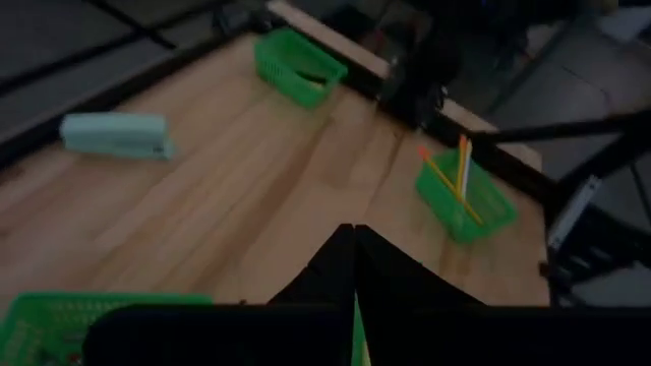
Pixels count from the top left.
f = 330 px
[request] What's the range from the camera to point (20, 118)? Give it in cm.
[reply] Roughly 128.5 centimetres.
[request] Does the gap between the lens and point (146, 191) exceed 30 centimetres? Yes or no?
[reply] Yes.
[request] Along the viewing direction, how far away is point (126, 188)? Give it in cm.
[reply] Roughly 40.2 centimetres.
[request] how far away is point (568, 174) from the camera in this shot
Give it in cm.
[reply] Roughly 64.7 centimetres.
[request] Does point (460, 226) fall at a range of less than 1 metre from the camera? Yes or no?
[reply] Yes.
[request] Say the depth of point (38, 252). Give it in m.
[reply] Roughly 0.331 metres.
